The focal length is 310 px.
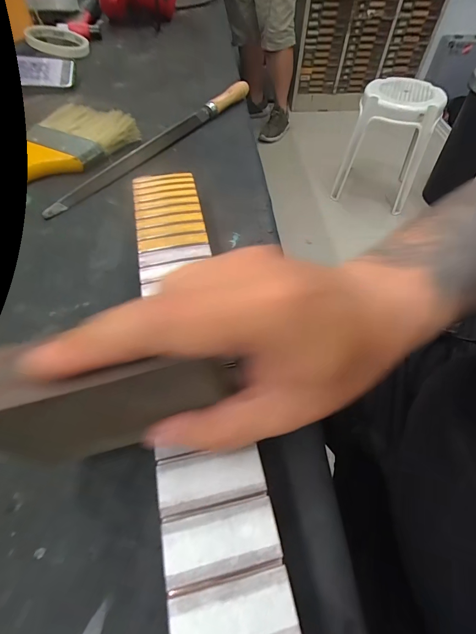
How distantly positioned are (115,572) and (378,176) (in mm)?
1969

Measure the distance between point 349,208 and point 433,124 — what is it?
466 mm

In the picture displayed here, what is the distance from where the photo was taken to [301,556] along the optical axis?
156 mm

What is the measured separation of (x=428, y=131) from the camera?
1266 millimetres

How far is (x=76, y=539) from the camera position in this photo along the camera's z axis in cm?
16.0

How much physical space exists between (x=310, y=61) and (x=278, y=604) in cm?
265.3

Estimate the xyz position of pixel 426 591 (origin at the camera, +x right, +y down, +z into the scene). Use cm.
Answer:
(15.1, 22.0, 25.2)

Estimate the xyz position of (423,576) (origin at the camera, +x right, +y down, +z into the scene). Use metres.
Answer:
(0.151, 0.211, 0.256)

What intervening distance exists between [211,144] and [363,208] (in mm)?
1406

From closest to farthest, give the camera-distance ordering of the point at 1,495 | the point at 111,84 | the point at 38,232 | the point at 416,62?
the point at 1,495
the point at 38,232
the point at 111,84
the point at 416,62

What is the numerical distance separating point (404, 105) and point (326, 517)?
1555 mm

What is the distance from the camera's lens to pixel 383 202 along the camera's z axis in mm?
1599

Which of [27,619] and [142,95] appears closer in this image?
[27,619]

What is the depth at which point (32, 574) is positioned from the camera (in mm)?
151

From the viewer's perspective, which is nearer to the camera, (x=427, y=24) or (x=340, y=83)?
(x=427, y=24)

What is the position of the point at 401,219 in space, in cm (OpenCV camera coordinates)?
(83.0, -49.4, 157.9)

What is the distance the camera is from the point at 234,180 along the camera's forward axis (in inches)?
13.72

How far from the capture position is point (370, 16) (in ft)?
6.101

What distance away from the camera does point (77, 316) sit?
9.35 inches

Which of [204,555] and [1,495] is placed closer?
[204,555]

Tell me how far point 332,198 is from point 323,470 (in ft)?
5.429

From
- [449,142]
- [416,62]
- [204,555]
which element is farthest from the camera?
[416,62]

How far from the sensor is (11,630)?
0.141 m
